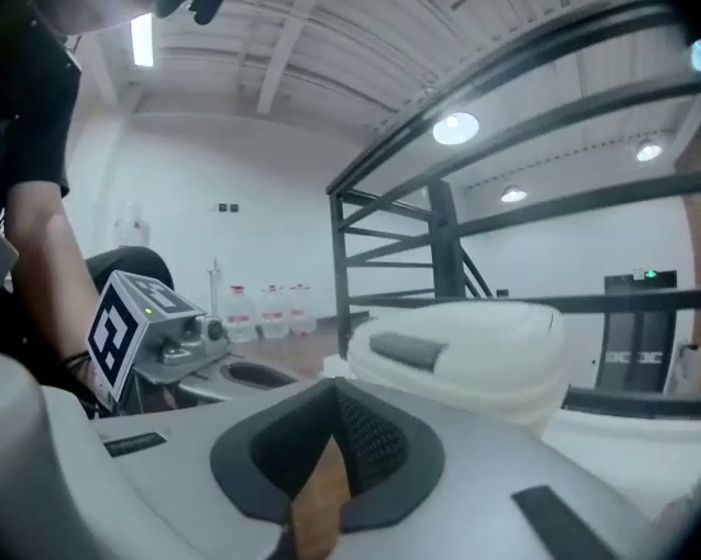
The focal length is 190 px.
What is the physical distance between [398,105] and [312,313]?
141.77 inches

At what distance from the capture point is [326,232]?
257.7 centimetres

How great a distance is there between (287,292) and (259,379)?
6.896ft

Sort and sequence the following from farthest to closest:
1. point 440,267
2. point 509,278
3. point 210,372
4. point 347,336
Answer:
point 509,278, point 440,267, point 347,336, point 210,372

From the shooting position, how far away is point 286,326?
2.065m

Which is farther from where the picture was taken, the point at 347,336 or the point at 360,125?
the point at 360,125

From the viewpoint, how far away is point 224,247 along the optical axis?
1904 millimetres

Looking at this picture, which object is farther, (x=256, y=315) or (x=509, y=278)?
(x=509, y=278)

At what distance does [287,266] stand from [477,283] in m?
2.283

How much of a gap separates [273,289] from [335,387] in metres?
2.144

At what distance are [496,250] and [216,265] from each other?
5.388 m

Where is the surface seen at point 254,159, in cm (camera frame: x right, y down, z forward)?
(-123.6, -158.8, 210.9)

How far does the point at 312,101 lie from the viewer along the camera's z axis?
7.616 ft

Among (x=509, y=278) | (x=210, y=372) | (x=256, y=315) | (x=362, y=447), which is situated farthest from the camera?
(x=509, y=278)

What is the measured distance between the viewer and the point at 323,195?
259.7 cm

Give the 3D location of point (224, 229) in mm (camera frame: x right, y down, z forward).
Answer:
(-1425, -581, 1912)

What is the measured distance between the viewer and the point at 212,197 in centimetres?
184.1

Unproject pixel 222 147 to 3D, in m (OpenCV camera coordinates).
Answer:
(-1.617, -1.729, 1.886)

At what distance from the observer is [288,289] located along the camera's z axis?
216.7 cm

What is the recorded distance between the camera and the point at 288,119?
7.769ft

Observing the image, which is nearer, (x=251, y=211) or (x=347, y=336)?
(x=347, y=336)

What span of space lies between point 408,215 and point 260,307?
1.710 m

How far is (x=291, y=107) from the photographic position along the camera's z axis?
237.3 centimetres
